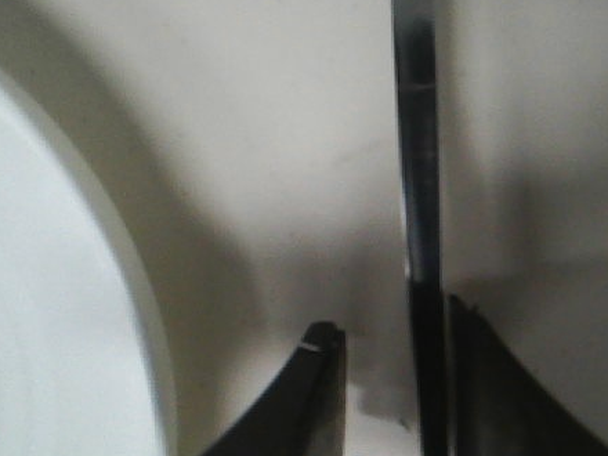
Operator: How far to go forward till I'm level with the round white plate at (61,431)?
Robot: About 0.7 inches
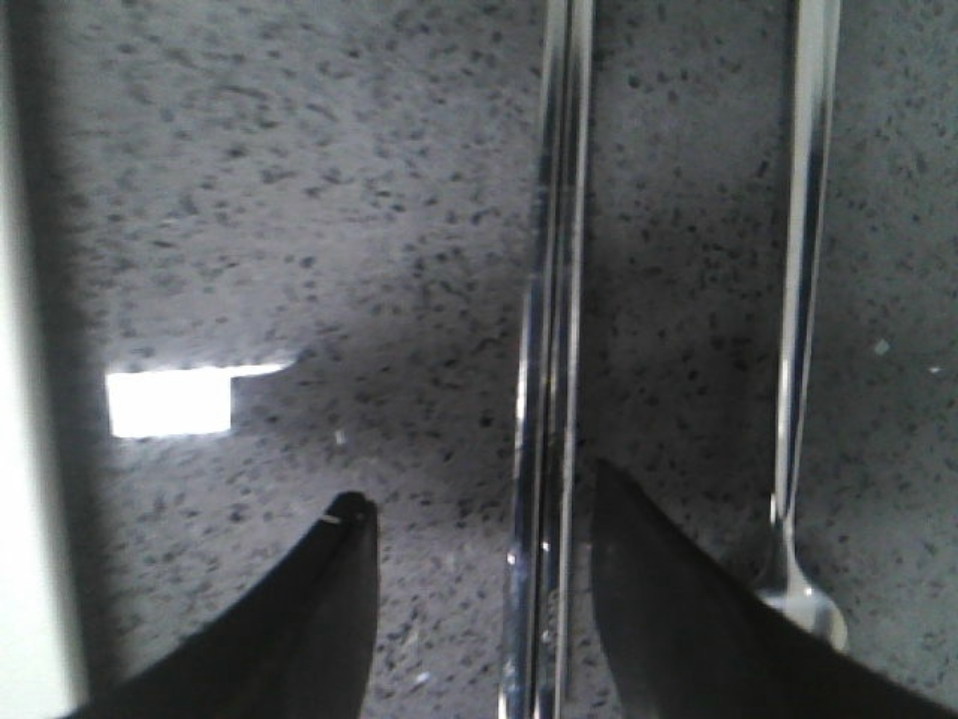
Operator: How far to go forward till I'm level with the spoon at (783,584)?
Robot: About 1.2 inches
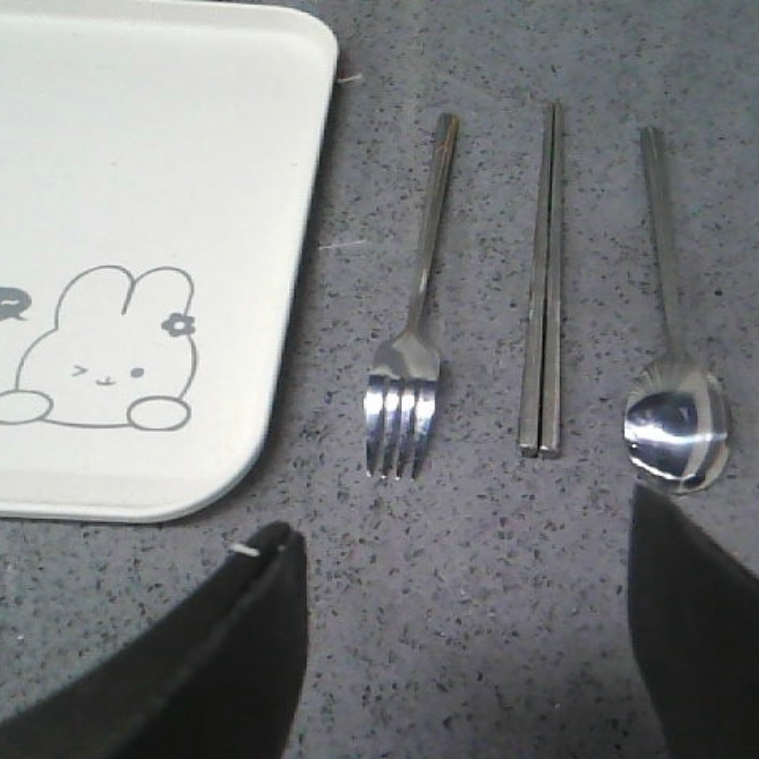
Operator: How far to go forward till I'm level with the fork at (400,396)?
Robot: About 6.0 inches
